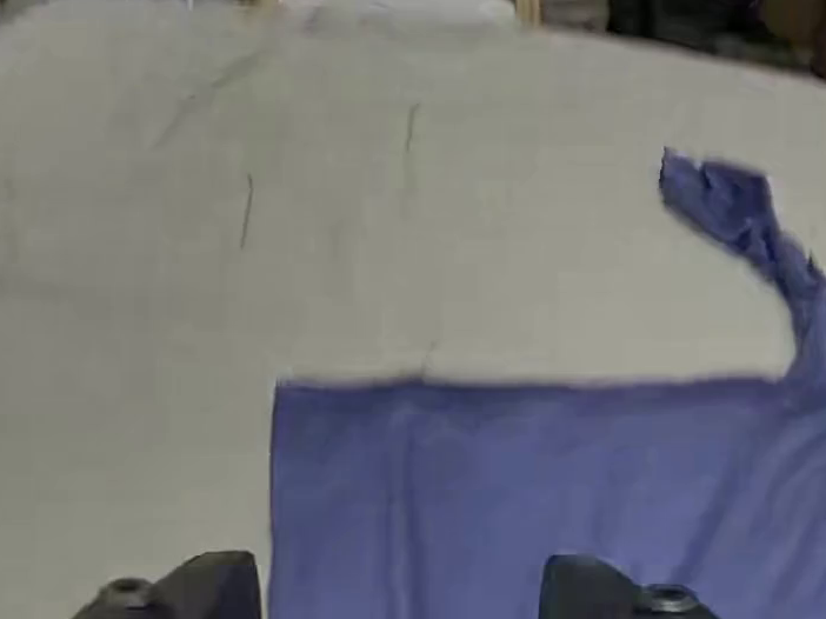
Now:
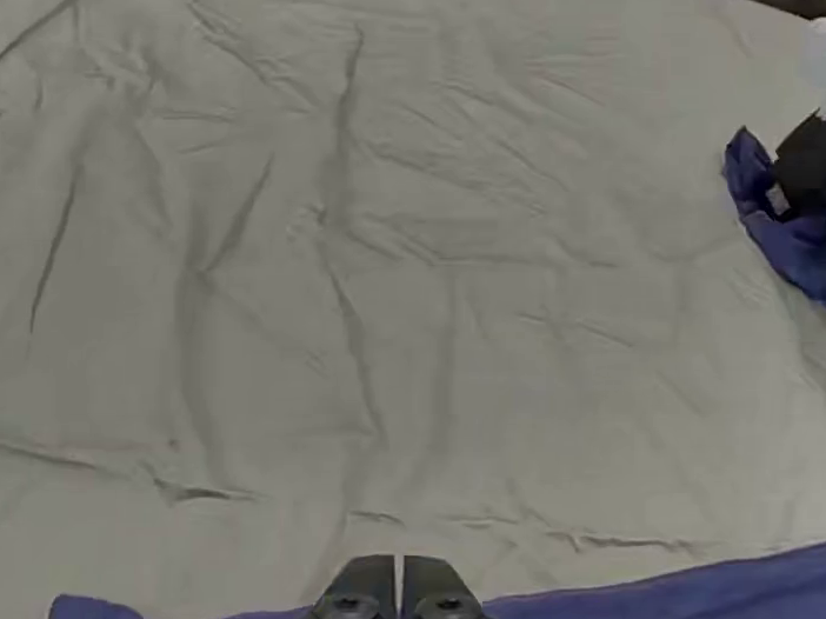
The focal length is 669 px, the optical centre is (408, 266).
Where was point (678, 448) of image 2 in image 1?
[628, 320]
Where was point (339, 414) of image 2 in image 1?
[429, 300]
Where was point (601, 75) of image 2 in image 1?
[583, 123]
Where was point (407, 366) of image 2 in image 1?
[465, 279]
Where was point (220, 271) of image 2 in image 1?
[352, 236]
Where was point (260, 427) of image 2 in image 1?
[386, 306]
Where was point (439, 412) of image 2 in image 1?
[484, 299]
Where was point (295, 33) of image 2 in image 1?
[373, 107]
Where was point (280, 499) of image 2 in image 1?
[401, 337]
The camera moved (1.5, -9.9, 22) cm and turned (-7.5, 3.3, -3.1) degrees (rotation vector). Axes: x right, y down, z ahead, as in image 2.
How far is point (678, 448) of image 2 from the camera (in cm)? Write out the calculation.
Same point in image 1: (628, 320)
Lens distortion: too large to triangulate
Depth by eye: about 28.3 cm
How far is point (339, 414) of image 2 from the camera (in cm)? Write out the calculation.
Same point in image 1: (429, 300)
Lens distortion: small
Corrected for the turn = (429, 300) rotated by (7.5, -3.3, 3.1) degrees = (391, 212)
Parallax in y = 212 - 414 = -202 px
Pixels from centre = 212 - 266 = -54 px
Depth = (focal length * move down - pixels from centre * move ahead) / parallax = (669 * (-9.9) - (-54) * 22) / (-202) = (-6623.1 - (-1188)) / (-202) = -5435.1 / (-202) = 26.9 cm
